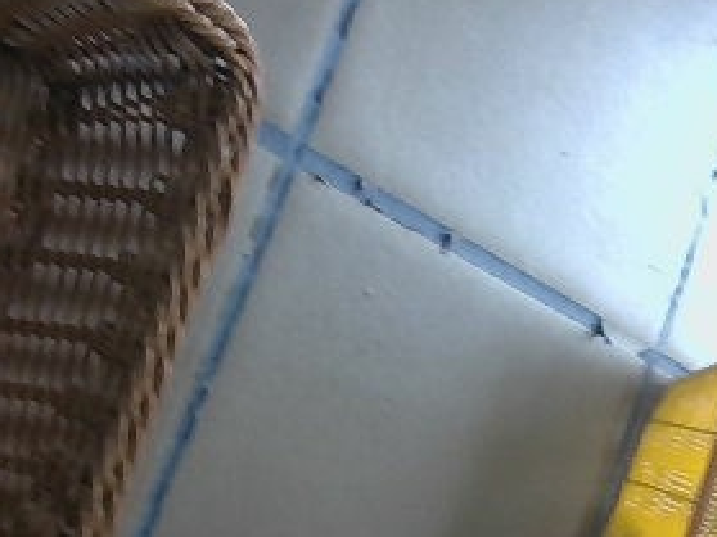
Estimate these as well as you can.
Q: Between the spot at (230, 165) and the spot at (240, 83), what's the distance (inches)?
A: 1.0
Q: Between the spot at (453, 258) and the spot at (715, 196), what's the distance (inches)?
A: 12.0
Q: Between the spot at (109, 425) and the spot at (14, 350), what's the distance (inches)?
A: 1.6
